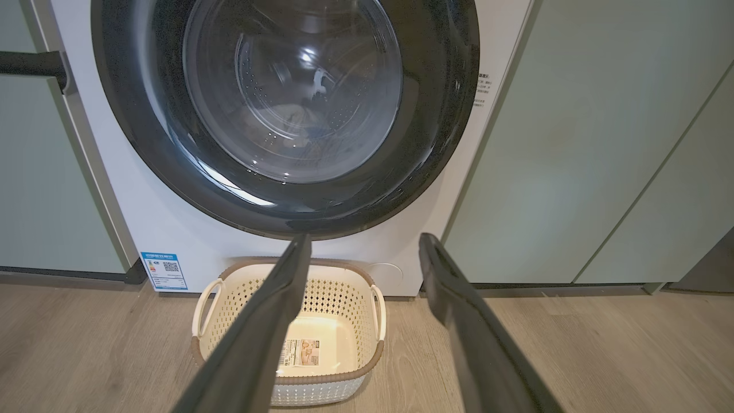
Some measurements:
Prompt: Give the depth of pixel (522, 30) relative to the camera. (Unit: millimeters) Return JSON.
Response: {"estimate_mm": 368}

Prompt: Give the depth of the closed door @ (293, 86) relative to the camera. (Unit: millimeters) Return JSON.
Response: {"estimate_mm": 409}

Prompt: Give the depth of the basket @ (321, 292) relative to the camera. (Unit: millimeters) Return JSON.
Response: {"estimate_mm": 609}

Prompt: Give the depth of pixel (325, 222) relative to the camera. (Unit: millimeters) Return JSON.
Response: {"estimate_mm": 484}

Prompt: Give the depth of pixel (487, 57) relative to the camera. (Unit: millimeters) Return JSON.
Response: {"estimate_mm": 383}

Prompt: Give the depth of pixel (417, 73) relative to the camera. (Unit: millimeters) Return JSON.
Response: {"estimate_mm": 375}

